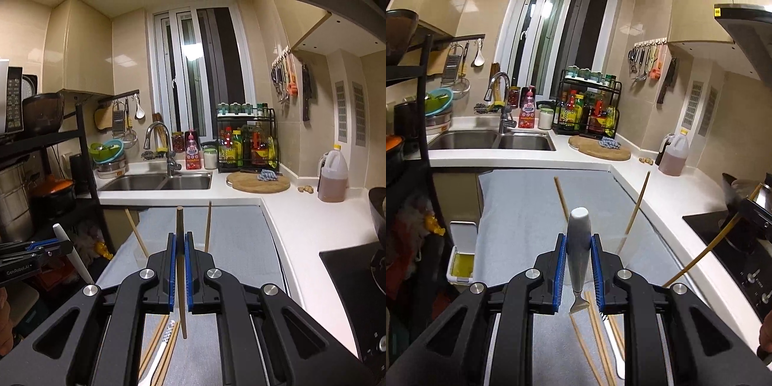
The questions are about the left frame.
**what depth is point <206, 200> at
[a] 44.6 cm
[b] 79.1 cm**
[b]

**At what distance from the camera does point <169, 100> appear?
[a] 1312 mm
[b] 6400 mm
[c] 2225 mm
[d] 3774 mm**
[a]

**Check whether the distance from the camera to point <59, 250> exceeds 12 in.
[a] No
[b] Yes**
[a]

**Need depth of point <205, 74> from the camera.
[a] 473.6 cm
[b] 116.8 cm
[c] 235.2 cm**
[b]

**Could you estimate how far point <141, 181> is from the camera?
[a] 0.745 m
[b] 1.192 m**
[b]

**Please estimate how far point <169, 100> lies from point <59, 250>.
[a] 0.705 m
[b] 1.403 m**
[b]

